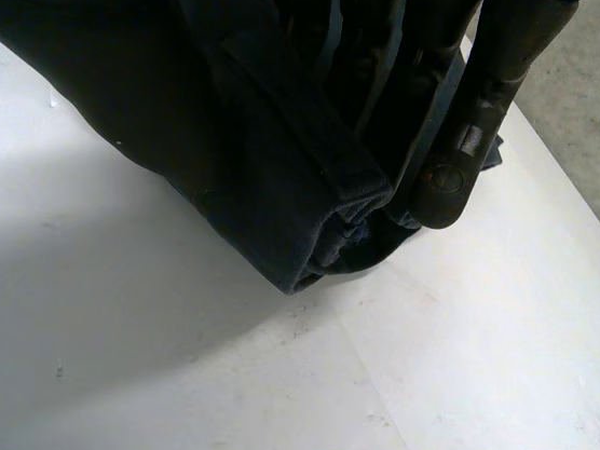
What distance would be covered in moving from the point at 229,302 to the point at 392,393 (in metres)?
0.079

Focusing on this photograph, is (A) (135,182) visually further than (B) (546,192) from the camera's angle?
No

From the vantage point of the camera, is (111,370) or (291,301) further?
(291,301)

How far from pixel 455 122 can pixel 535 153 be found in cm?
48.1

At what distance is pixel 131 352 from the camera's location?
122 millimetres

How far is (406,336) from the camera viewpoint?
197 mm

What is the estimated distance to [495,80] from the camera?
112 millimetres

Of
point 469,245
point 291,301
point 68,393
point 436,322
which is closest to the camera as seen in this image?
point 68,393

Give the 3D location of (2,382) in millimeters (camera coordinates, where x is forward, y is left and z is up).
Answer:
(102, 71, -38)

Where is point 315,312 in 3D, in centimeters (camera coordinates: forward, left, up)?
(17.1, -0.6, -3.5)

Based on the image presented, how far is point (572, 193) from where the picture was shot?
54.3cm

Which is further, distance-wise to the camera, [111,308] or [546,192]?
[546,192]

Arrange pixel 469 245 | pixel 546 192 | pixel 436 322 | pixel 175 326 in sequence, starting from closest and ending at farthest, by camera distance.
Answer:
pixel 175 326 < pixel 436 322 < pixel 469 245 < pixel 546 192

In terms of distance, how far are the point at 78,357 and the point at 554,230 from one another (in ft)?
1.401

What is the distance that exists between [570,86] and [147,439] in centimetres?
65.0

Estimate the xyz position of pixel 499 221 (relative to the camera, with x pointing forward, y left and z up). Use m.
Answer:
(0.331, -0.157, 0.003)

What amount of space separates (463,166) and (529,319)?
20.9 cm

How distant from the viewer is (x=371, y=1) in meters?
0.119

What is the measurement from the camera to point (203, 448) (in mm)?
121

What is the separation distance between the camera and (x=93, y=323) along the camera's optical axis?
12.0cm

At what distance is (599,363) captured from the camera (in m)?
0.314

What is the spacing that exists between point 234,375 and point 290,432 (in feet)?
0.088

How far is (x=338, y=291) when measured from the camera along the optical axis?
7.27 inches
